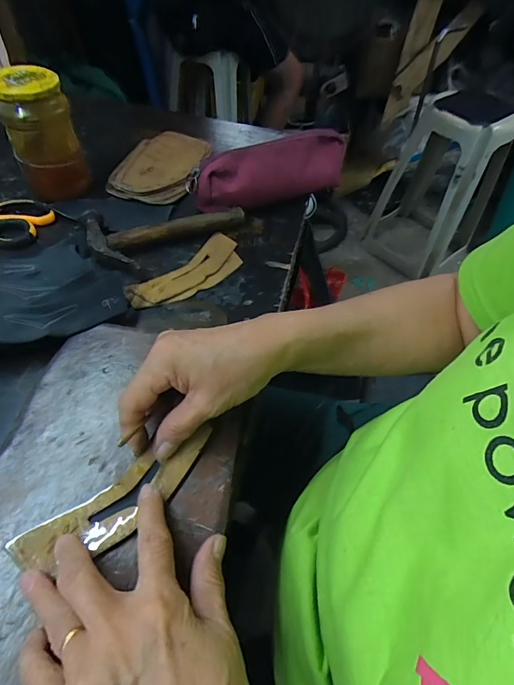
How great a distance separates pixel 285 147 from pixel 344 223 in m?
1.354

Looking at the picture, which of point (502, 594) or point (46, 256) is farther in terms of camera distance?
point (46, 256)

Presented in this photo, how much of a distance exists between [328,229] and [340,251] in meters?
0.171

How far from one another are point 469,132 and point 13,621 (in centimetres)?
137.6

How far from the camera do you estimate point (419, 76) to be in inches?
58.38

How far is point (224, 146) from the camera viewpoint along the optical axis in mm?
657

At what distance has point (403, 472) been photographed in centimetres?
22.0

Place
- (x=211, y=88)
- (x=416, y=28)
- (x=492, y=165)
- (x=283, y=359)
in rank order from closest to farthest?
(x=283, y=359), (x=492, y=165), (x=416, y=28), (x=211, y=88)

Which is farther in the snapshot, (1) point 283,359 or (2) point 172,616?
(1) point 283,359

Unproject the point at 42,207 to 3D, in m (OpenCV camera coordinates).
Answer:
(-0.271, -0.171, 0.491)

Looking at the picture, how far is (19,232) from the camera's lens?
45.5 cm

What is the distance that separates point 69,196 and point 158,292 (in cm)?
20.9

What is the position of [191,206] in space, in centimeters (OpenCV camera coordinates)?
(-8.7, -18.0, 51.4)

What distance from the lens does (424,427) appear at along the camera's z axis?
0.219 meters

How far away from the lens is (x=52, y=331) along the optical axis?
1.142ft

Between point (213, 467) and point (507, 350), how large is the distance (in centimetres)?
20.5

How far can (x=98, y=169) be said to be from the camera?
0.579 m

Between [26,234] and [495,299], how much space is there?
0.481 metres

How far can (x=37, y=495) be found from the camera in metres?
0.270

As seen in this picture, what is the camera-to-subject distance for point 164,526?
241 millimetres

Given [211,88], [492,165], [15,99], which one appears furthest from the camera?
[211,88]

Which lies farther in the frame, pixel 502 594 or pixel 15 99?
pixel 15 99

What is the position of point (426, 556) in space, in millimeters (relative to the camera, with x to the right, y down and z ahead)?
(83, 105, 191)
